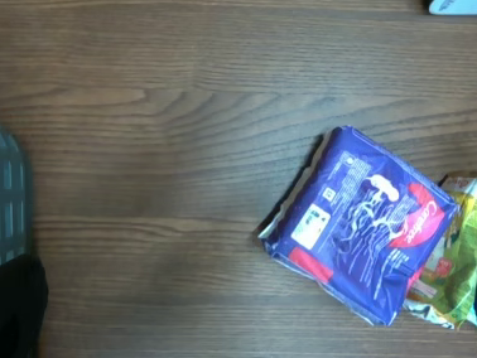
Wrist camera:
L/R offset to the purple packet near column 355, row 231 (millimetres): 83 to the right
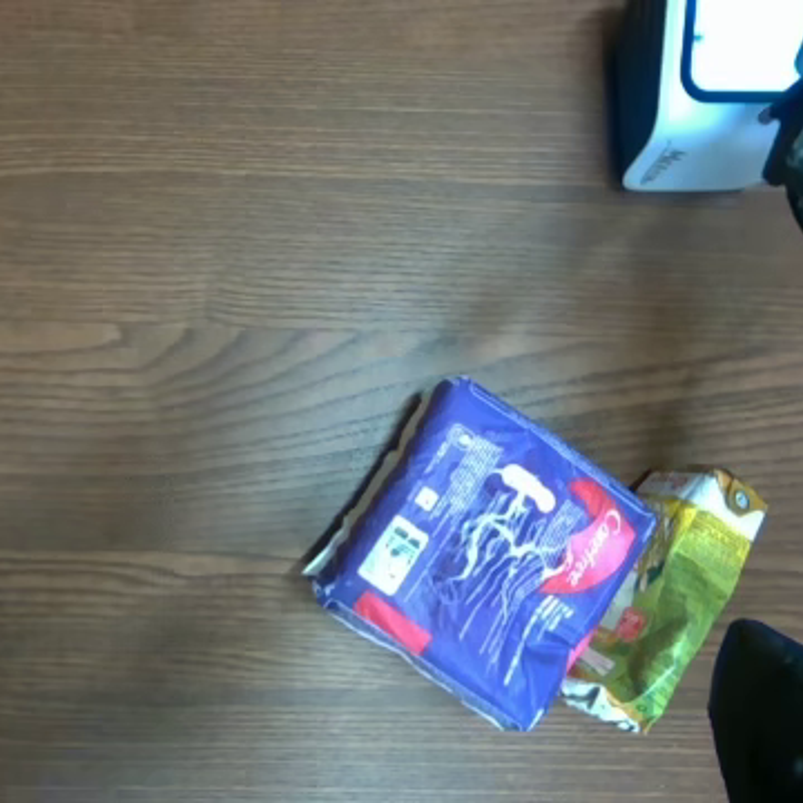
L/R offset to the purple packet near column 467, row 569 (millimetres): 68 to the right
